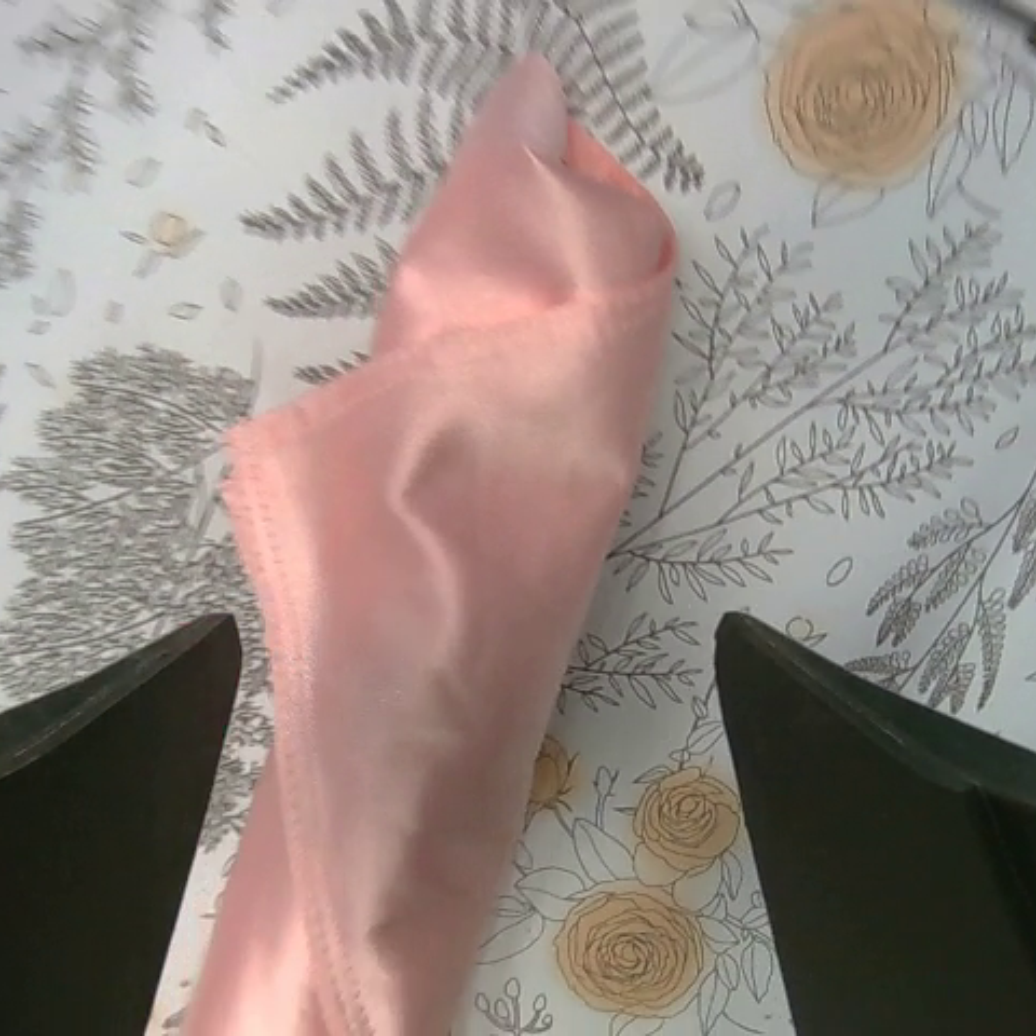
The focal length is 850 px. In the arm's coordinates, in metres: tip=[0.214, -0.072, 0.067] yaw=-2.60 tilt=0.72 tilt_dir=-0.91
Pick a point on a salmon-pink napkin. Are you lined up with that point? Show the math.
Salmon-pink napkin: pixel (426, 508)
Spot straight below the gripper: (488, 602)
Gap right in the image: about -0.012 m
Gap up in the image: about 0.020 m
Image right, in the arm's axes = (cos(yaw), sin(yaw)) = (cos(-2.60), sin(-2.60)) = (-0.857, -0.516)
Image up, in the arm's axes = (-sin(yaw), cos(yaw)) = (0.516, -0.857)
Move = gap right * image right + gap up * image up = -0.012 * (-0.857, -0.516) + 0.020 * (0.516, -0.857) = (0.021, -0.011) m
Goal = tip + move = (0.214, -0.072) + (0.021, -0.011) = (0.235, -0.083) m
Length of the move = sqrt(0.021^2 + (-0.011)^2) = 0.024 m
Lined up (within 0.02 m)? 0.024 >= 0.02, so no
